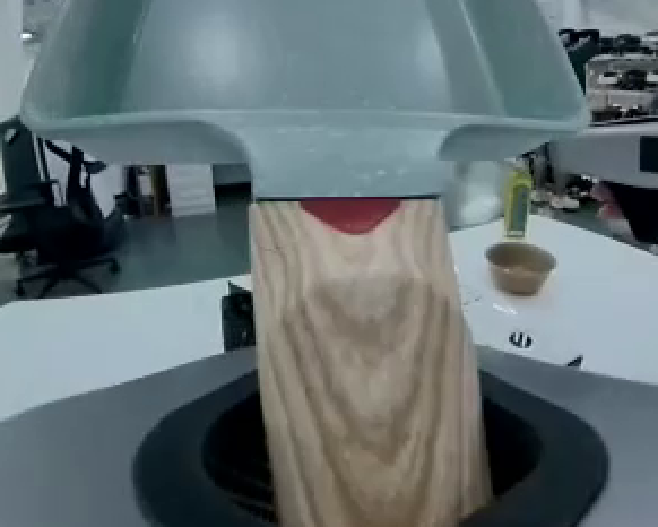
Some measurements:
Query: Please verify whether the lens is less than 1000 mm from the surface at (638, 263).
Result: Yes
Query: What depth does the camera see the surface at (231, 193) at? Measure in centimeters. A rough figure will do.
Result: 359 cm from the camera.
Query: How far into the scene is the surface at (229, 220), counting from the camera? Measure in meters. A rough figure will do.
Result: Depth: 2.98 m.
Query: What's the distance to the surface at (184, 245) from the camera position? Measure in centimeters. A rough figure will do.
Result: Looks like 257 cm.
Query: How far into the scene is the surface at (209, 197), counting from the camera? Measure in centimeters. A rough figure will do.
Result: It's roughly 308 cm from the lens.
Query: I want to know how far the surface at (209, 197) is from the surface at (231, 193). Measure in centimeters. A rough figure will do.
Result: My estimate is 53 cm.
